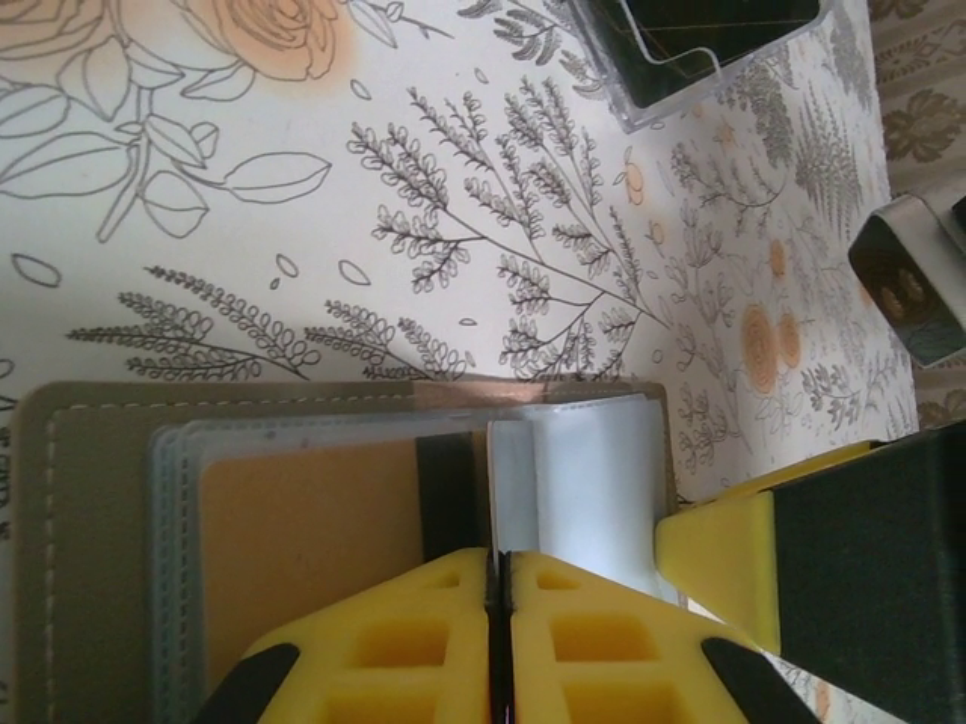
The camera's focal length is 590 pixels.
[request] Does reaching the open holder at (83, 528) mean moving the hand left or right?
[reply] left
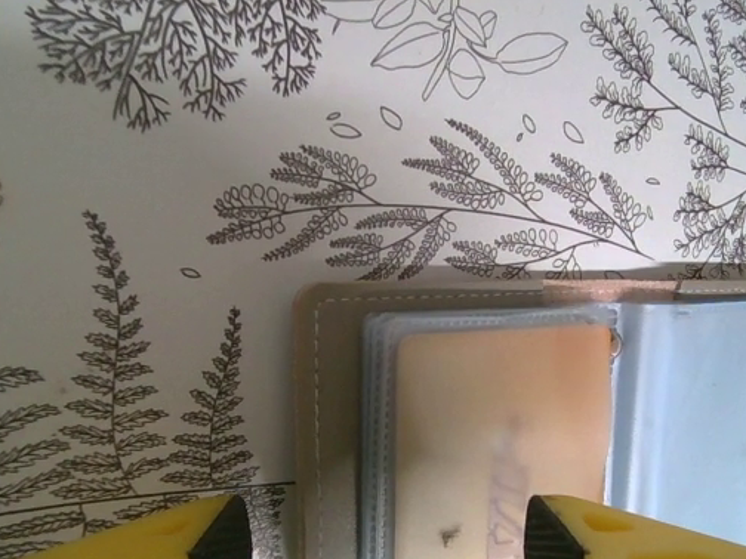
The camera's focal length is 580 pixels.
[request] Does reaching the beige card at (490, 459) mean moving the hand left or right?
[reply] right
